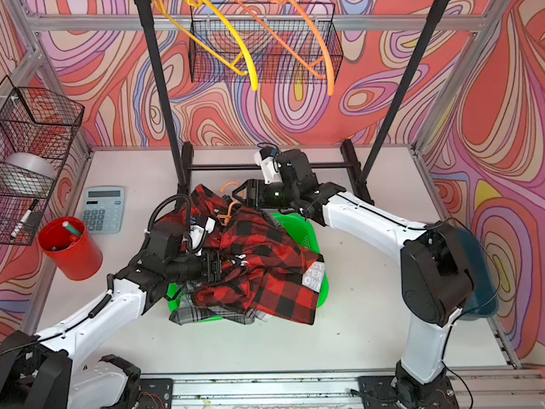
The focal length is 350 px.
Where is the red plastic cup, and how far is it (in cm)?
(65, 239), 84.6 cm
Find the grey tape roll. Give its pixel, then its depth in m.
(33, 174), 0.714 m
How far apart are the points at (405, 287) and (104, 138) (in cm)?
106.5
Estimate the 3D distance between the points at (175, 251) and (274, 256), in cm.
22.7
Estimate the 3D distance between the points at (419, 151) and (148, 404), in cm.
115.6
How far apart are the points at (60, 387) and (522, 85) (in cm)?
106.9
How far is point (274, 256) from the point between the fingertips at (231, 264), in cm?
10.8
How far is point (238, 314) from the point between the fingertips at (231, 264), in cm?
12.2
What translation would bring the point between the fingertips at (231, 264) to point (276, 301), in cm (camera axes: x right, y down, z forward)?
9.7, 6.3, -7.3
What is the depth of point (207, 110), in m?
1.153
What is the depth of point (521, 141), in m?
0.810
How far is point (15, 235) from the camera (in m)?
0.709
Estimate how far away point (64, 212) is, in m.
1.109
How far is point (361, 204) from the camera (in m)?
0.624
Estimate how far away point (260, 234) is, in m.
0.826
